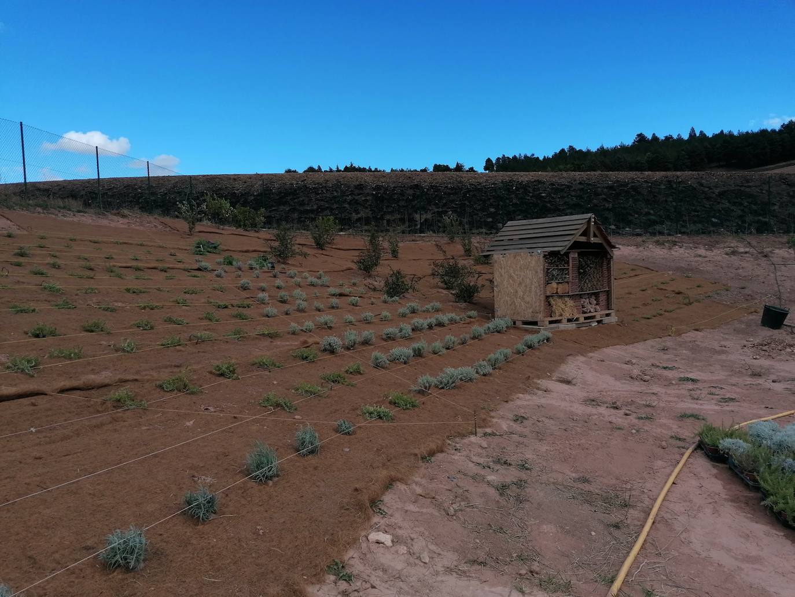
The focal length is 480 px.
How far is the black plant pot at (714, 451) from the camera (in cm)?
576.2
